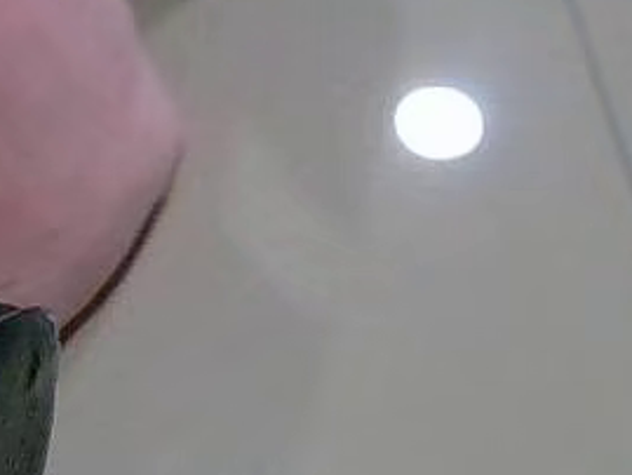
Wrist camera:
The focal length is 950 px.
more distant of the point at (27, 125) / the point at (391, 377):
The point at (391, 377).
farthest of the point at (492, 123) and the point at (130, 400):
The point at (492, 123).
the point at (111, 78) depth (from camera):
0.533 m.
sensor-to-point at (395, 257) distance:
0.682 m.
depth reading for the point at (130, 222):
0.602 m.
